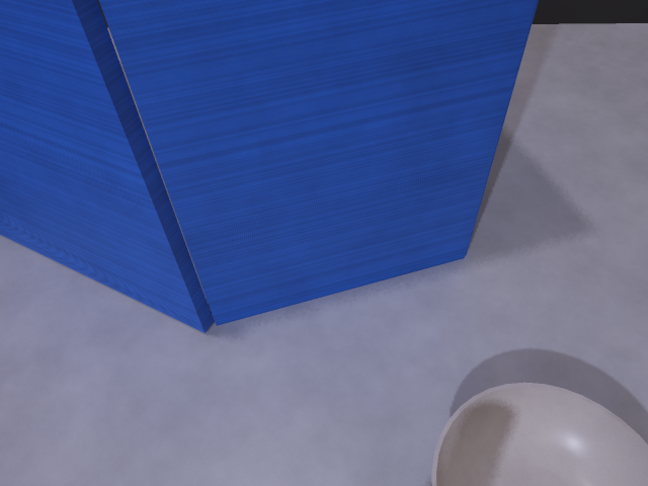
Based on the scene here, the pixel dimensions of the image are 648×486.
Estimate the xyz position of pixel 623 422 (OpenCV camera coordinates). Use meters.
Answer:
(0.210, 0.126, 0.363)

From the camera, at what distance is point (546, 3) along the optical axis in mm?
2264

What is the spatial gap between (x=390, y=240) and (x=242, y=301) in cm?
14.5

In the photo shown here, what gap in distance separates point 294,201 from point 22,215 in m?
0.280

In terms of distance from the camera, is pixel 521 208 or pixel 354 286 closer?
pixel 354 286

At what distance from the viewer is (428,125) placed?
0.373m

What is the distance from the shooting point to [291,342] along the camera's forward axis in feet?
1.517

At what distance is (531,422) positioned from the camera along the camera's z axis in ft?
1.285

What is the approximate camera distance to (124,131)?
29.5 cm

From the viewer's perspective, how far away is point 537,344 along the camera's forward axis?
0.454 metres

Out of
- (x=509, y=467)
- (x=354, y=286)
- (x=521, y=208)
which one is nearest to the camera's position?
(x=509, y=467)

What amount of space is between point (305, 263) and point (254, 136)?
14.8cm

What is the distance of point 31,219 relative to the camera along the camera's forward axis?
0.475 metres

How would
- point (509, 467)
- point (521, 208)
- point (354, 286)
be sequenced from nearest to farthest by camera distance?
point (509, 467)
point (354, 286)
point (521, 208)

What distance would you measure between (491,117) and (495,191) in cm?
20.8

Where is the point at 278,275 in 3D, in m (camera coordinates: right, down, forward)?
(-0.040, 0.029, 0.450)

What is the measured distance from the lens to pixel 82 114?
30.4 cm

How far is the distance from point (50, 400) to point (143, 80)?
0.302 metres

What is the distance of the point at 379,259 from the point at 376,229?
44mm

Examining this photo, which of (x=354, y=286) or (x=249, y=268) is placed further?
(x=354, y=286)

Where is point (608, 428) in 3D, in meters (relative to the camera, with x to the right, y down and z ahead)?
(0.204, 0.133, 0.370)

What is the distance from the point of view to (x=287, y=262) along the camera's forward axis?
440mm

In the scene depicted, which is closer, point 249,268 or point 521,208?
point 249,268
